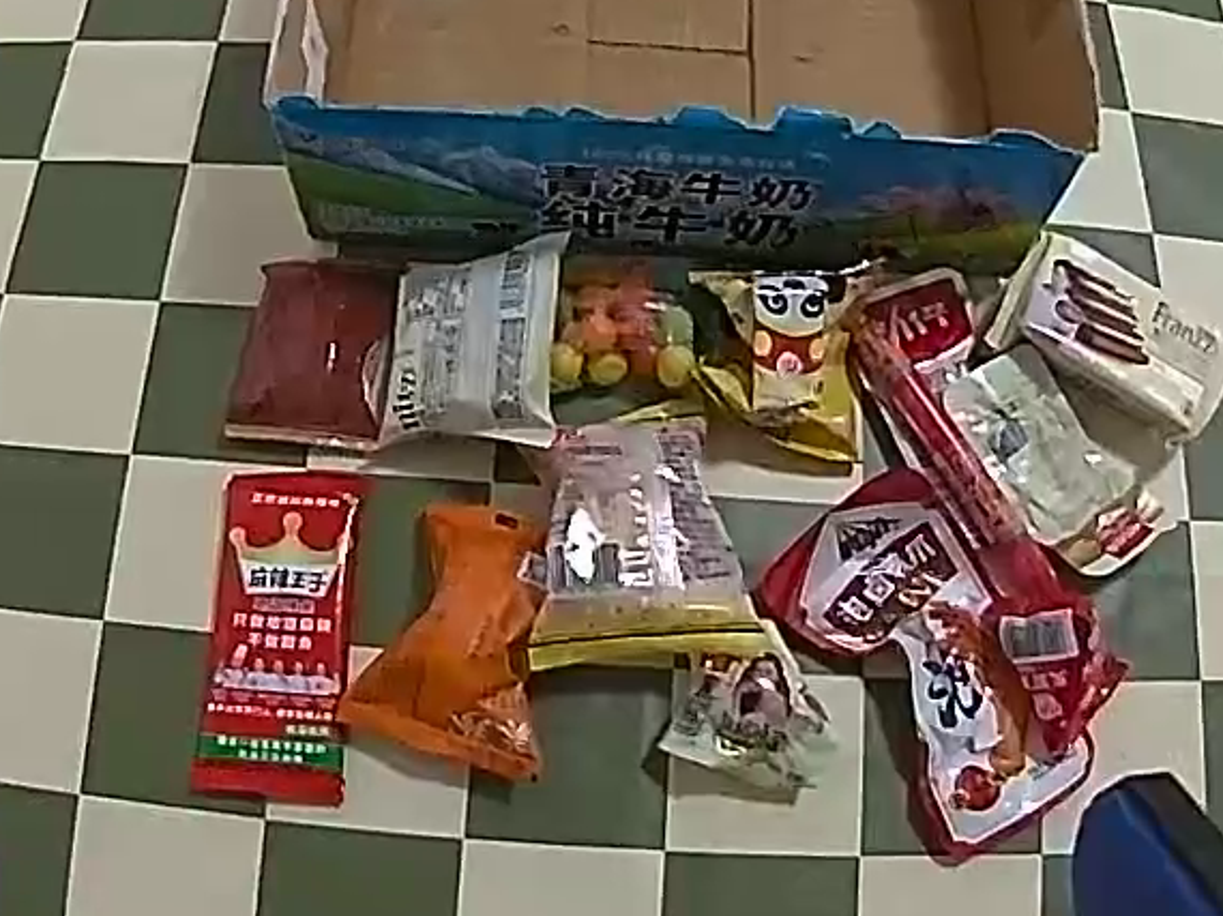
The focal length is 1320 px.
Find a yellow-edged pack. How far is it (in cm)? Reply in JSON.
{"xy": [627, 550], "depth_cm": 49.7}
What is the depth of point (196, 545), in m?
0.544
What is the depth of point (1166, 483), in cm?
56.0
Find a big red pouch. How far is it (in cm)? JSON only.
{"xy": [958, 655], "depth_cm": 51.6}
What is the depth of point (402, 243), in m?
0.586
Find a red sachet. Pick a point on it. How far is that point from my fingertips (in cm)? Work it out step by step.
Where the fingertips would meet: at (539, 723), depth: about 13.1 cm
Red sachet: at (280, 638), depth: about 52.1 cm
Forward = object depth - fingertip depth = 52.1 - 13.1 = 39.0 cm
Right of the fingertips: about -10.6 cm
Down from the fingertips: about 7.0 cm
Straight-line distance = sqrt(forward^2 + right^2 + down^2) = sqrt(39.0^2 + (-10.6)^2 + 7.0^2) = 41.0 cm
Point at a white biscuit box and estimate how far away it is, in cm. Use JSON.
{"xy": [1110, 335], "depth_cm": 55.9}
